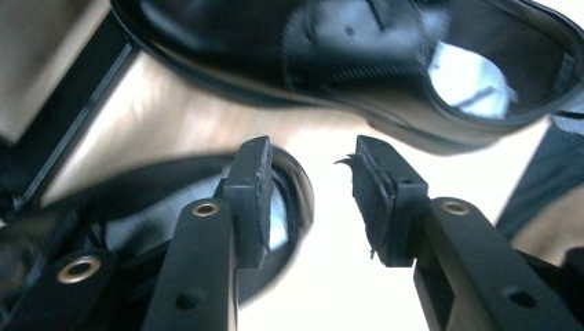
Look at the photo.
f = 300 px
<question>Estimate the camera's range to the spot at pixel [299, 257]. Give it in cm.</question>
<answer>Maybe 22.6 centimeters.</answer>
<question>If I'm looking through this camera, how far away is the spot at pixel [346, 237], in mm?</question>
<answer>About 229 millimeters.</answer>
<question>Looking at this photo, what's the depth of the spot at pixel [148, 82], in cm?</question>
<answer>Maybe 22.1 centimeters.</answer>
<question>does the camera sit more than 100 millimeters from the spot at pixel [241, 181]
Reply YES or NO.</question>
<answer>NO</answer>
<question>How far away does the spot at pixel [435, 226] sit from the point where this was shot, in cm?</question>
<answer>About 7.0 centimeters.</answer>
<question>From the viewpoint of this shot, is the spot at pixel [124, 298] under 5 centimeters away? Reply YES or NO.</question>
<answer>NO</answer>
